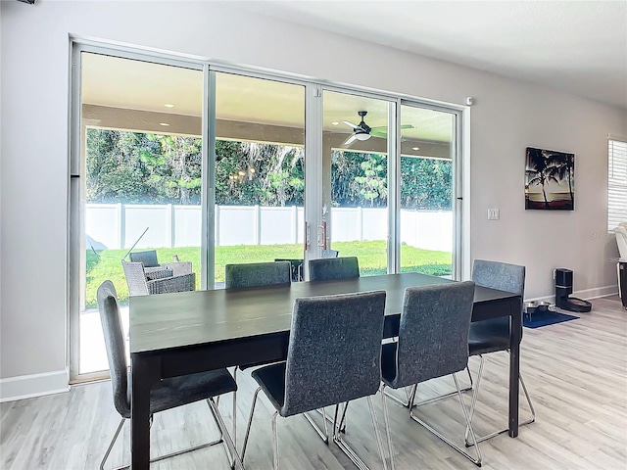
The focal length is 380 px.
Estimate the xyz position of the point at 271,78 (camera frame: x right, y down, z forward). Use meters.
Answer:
(-0.37, -1.38, 3.34)

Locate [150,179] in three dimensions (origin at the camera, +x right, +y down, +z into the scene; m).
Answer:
(-1.27, -0.43, 2.95)

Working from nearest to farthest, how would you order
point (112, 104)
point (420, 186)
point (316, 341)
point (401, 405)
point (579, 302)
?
1. point (316, 341)
2. point (401, 405)
3. point (112, 104)
4. point (420, 186)
5. point (579, 302)

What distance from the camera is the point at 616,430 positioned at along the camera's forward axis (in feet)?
6.95

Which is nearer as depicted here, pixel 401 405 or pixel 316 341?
pixel 316 341

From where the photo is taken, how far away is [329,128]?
3.63m

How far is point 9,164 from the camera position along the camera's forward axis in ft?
8.04

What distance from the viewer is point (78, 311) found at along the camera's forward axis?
109 inches

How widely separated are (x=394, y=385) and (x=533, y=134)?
14.6ft

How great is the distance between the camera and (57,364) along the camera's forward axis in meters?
2.59

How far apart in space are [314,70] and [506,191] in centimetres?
284

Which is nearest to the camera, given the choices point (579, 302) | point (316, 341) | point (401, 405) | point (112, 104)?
point (316, 341)

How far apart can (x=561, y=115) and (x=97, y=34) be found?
18.1 ft

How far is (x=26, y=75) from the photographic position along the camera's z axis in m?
2.48

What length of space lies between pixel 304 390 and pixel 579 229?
18.2 ft

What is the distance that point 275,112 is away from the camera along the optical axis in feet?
11.2

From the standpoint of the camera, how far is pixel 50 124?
100 inches

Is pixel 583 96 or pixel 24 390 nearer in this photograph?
pixel 24 390

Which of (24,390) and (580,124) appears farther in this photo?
(580,124)

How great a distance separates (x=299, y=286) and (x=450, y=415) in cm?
120

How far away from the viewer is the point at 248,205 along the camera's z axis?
3.30m

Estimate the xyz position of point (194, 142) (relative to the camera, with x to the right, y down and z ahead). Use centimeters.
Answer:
(-97, -75, 308)

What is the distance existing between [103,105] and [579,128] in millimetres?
5953
